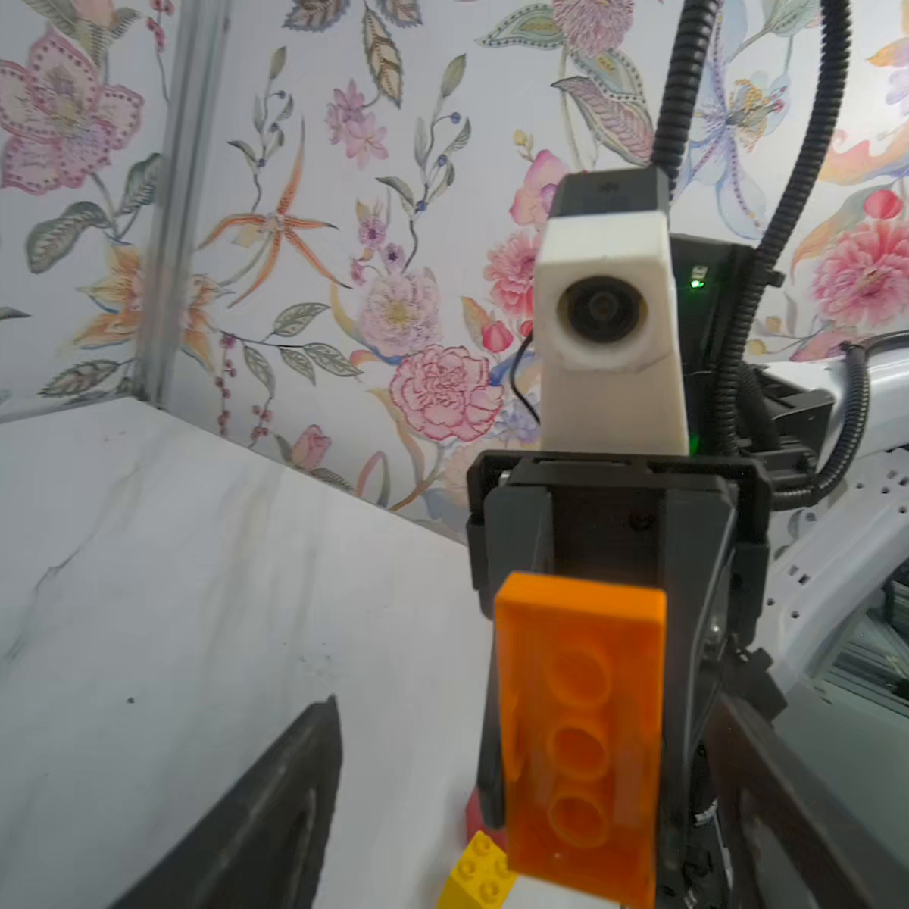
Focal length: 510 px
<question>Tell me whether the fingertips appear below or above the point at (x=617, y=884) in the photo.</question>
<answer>Above.</answer>
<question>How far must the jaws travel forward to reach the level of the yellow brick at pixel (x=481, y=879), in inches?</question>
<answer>3.5 in.</answer>
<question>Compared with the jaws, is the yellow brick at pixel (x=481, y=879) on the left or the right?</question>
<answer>Left.</answer>
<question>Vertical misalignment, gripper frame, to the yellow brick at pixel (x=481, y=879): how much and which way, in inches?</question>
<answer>Down 9.6 in.</answer>
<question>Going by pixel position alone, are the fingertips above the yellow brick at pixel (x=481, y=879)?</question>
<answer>Yes.</answer>
